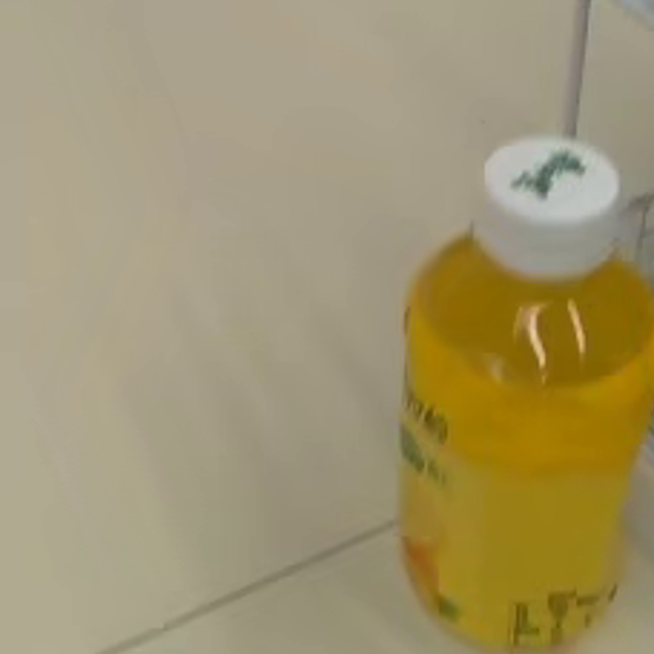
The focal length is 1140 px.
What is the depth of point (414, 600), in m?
0.333
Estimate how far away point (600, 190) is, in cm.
23.5
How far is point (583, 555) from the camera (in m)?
0.285
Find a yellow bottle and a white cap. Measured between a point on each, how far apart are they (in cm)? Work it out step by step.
Yellow bottle: at (537, 334), depth ~ 24.6 cm
White cap: at (543, 225), depth ~ 23.2 cm
Offset across the image ~ 2.4 cm
Depth offset = 24.6 - 23.2 = 1.4 cm
Distance = sqrt(offset across the image**2 + depth offset**2) = sqrt(2.4**2 + 1.4**2) = 2.8 cm
